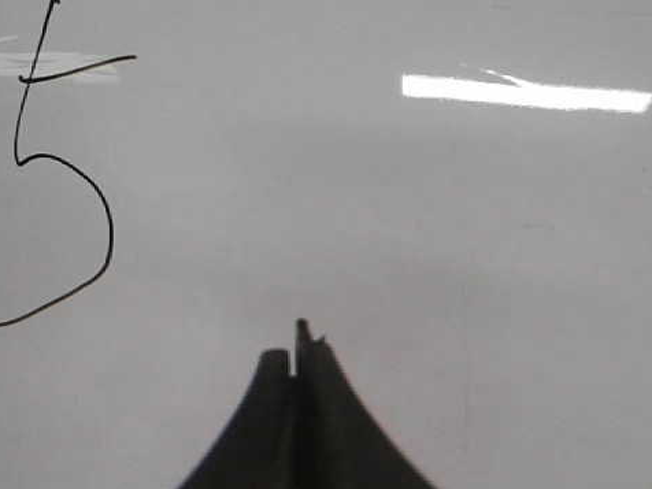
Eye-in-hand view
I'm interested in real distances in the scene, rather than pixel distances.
The segment joining point column 239, row 381 and point column 59, row 370 has a length of eleven centimetres.
The range from the camera to point column 59, row 370 is thirty-nine centimetres.
The image puts point column 155, row 365 at a depth of thirty-eight centimetres.
The distance from point column 603, row 370 to point column 191, row 345 is twenty-one centimetres.
